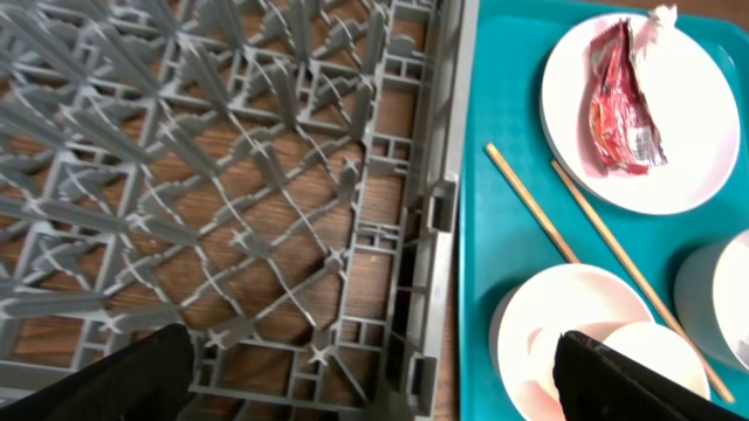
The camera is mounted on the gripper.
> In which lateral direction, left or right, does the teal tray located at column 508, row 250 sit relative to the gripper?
Right.
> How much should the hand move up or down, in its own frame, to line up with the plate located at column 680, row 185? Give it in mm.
Down 54 millimeters.
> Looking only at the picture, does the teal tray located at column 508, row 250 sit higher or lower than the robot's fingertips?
Higher.
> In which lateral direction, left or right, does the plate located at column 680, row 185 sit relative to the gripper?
Right.
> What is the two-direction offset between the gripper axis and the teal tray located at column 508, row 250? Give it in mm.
Right 110 millimeters, down 95 millimeters.
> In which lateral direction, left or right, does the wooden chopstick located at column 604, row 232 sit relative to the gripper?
Right.
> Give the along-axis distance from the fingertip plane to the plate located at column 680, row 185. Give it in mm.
241 millimeters.
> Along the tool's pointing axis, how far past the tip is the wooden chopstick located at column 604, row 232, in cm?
21 centimeters.
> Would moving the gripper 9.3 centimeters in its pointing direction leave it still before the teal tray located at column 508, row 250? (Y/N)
Y.
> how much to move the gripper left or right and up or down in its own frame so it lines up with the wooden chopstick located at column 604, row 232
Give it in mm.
Right 194 millimeters, down 85 millimeters.
